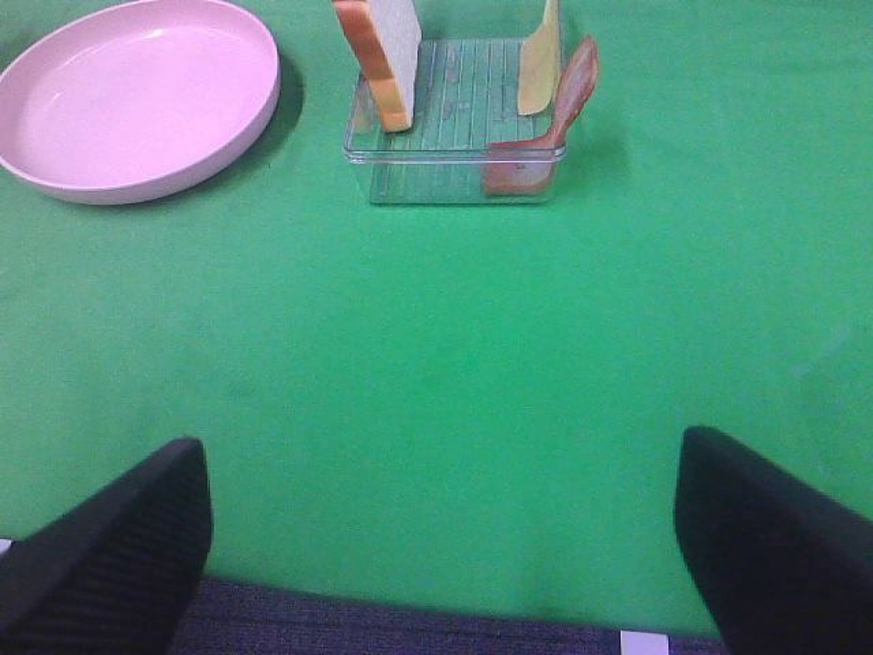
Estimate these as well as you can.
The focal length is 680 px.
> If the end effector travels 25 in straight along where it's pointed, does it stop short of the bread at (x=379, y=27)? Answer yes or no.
No.
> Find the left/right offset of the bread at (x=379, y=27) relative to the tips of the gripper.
0.027 m left.
